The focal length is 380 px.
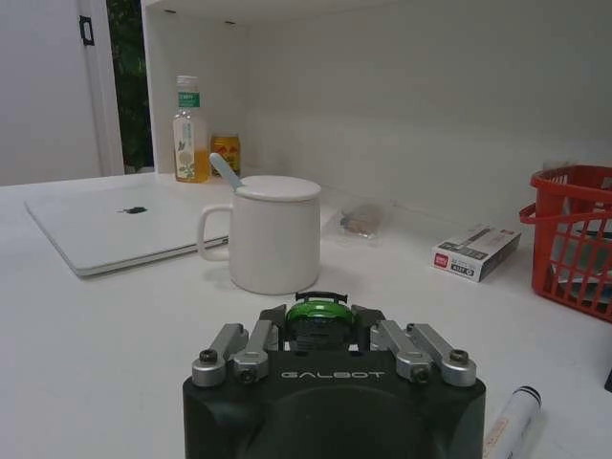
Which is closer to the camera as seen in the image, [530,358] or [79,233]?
[530,358]

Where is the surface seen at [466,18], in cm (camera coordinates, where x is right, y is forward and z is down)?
(22.9, 51.8, -29.9)

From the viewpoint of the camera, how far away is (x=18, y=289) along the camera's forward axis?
0.34m

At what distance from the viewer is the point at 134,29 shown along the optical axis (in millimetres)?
2191

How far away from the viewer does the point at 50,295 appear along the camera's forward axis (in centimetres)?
33.2

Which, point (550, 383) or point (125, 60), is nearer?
point (550, 383)

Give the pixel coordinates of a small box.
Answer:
[474,254]

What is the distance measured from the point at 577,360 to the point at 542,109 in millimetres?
334

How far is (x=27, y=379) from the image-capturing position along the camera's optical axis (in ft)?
0.78

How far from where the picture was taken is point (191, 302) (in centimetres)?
33.2

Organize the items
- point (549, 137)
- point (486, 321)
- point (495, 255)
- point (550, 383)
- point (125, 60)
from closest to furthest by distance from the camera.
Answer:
point (550, 383) < point (486, 321) < point (495, 255) < point (549, 137) < point (125, 60)

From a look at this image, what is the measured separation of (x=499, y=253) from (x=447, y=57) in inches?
12.07

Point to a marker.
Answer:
(507, 421)

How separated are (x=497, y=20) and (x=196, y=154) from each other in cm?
54.6

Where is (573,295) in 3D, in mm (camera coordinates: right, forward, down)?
(257, 352, 60)

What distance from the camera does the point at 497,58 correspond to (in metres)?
0.50

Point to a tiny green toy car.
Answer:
(319, 312)

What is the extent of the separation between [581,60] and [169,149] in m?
0.74

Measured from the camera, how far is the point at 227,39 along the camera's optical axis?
33.41 inches

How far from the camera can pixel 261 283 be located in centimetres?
34.7

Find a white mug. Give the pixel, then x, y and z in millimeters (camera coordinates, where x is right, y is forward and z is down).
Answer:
(274,235), at (-24, 332, 3)
